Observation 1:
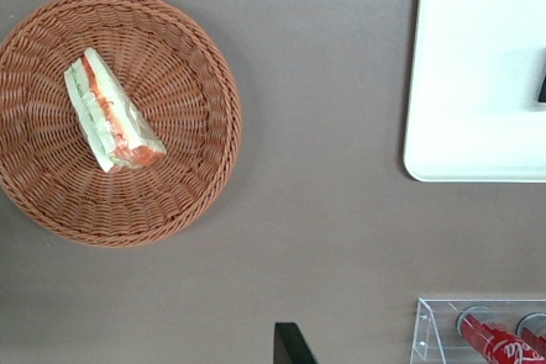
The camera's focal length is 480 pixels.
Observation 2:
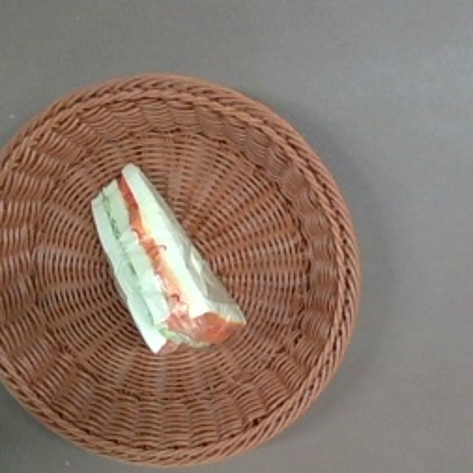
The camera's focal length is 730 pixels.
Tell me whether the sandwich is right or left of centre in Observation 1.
left
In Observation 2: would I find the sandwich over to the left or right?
left
